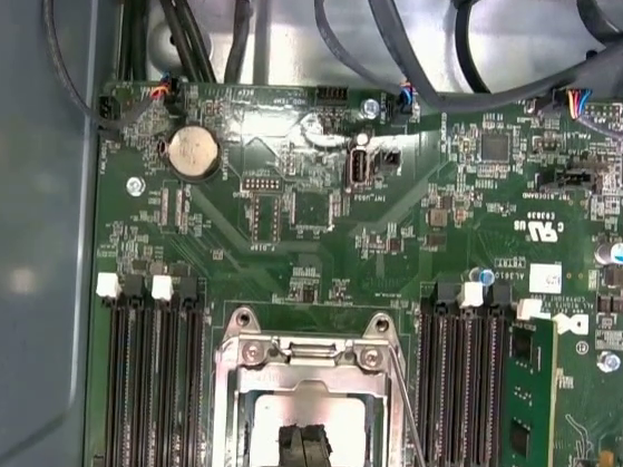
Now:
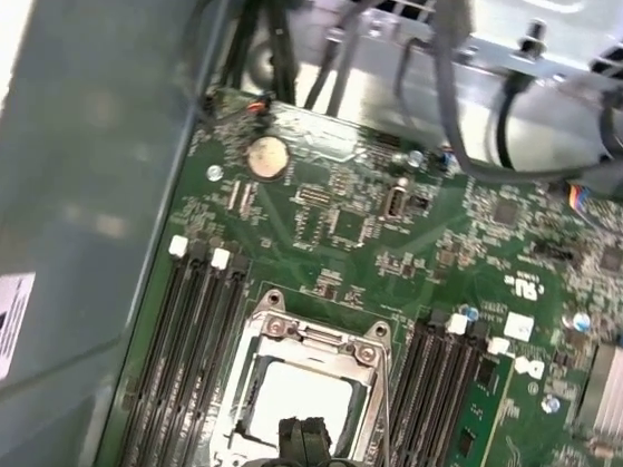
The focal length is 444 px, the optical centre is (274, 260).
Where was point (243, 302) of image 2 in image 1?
[208, 332]
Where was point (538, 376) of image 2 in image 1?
[584, 331]
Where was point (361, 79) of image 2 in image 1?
[285, 35]
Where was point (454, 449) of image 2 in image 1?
[507, 449]
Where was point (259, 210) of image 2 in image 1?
[199, 217]
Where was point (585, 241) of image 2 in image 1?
[598, 156]
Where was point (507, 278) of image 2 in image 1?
[517, 223]
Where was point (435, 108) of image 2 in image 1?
[380, 46]
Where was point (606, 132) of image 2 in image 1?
[590, 17]
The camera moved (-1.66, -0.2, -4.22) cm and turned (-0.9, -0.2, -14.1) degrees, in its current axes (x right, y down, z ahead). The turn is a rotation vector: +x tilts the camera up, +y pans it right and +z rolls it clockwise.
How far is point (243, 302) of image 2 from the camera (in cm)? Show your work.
In image 1: (208, 332)
Lens distortion: small
With the camera's turn undone = (208, 332) rotated by (0.9, 0.2, 14.1) degrees = (195, 307)
Parallax in x = 195 - 243 = -48 px
Pixels from centre = 195 - 274 = -79 px
Depth = (focal length * move right - pixels from centre * move ahead) / parallax = (444 * (-1.66) - (-79) * (-4.22)) / (-48) = (-737.04 - 333.38) / (-48) = -1070.42 / (-48) = 22.3 cm
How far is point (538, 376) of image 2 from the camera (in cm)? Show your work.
In image 1: (584, 331)
Lens distortion: small
With the camera's turn undone = (584, 331) rotated by (0.9, 0.2, 14.1) degrees = (559, 397)
Parallax in x = 559 - 538 = 21 px
Pixels from centre = 559 - 274 = 285 px
Depth = (focal length * move right - pixels from centre * move ahead) / parallax = (444 * (-1.66) - 285 * (-4.22)) / 21 = (-737.04 - (-1202.7)) / 21 = 465.66 / 21 = 22.2 cm
